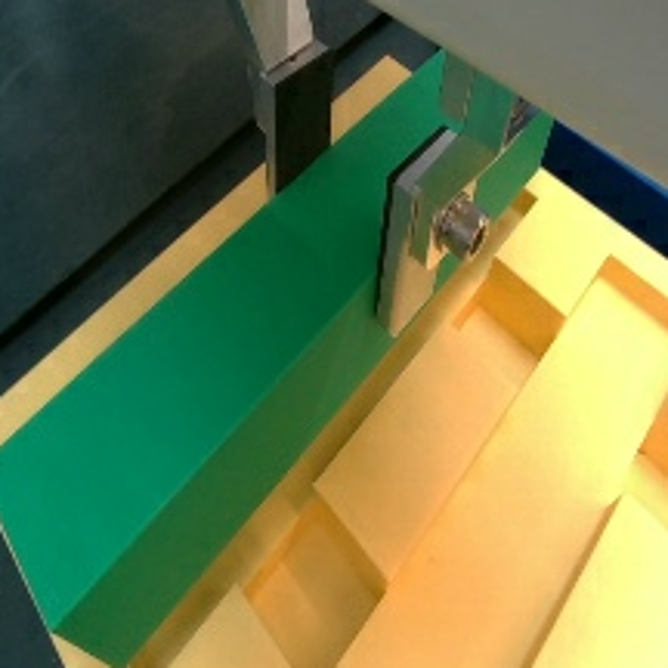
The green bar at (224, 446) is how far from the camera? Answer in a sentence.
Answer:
It's about 10.8 centimetres away.
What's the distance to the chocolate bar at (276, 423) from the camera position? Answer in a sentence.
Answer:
I can't spot any chocolate bar.
